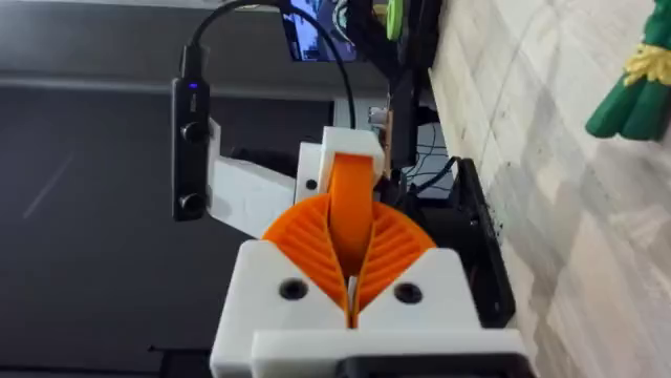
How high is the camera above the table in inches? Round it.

7in

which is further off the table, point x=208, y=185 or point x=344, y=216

point x=208, y=185

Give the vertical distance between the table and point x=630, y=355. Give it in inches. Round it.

0in

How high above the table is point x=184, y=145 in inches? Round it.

12in

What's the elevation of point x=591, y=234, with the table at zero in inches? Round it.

0in

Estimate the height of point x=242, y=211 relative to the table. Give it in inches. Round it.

10in

